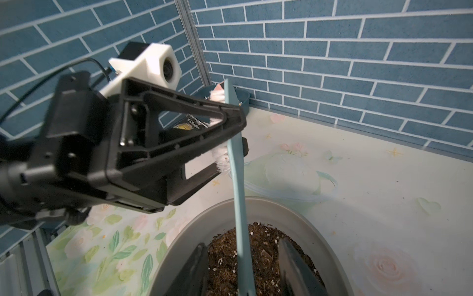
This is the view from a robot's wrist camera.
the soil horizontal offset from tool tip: 3.9 cm right
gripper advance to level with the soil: 10.9 cm
